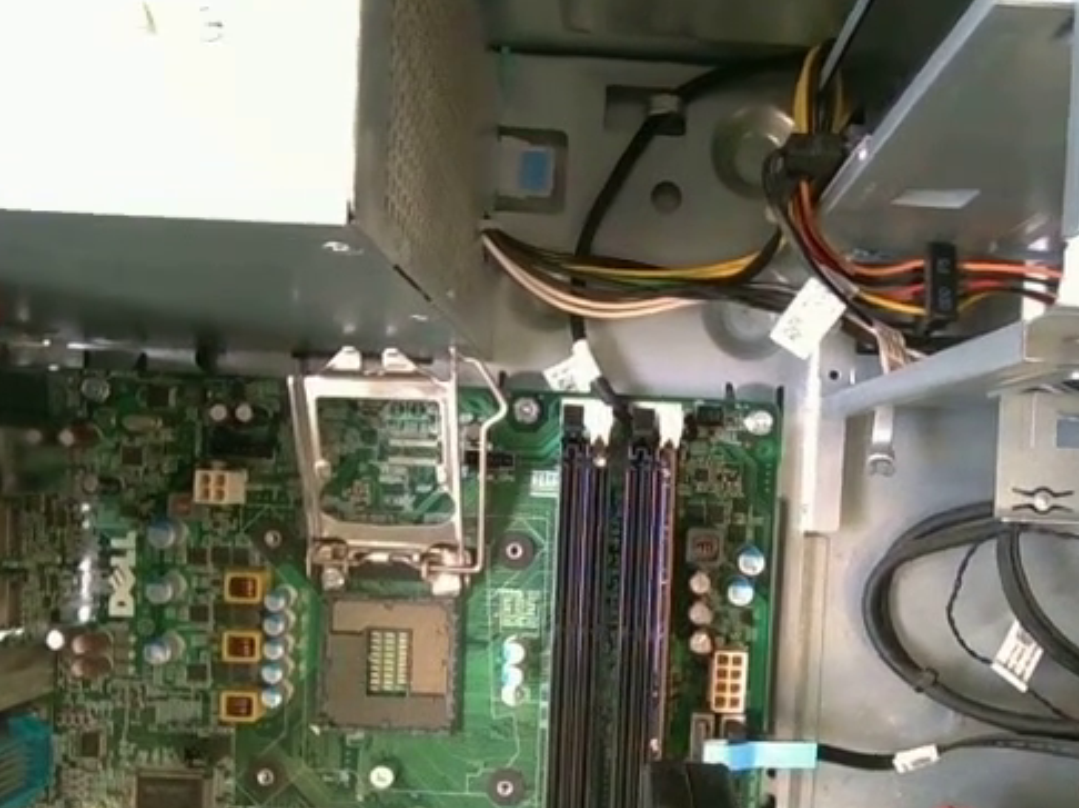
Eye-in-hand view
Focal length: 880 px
**Give me the width of the open processor socket at (387,667), please.
a: 1.6 inches
b: 2.9 inches**
a

**Give the 3D distance separating the green motherboard at (185,644) and the open processor socket at (387,667).
a: 5.3 inches
b: 1.2 inches
c: 2.5 inches**
c

**Depth reading at the open processor socket at (387,667)?
a: 10.7 inches
b: 5.0 inches**
a

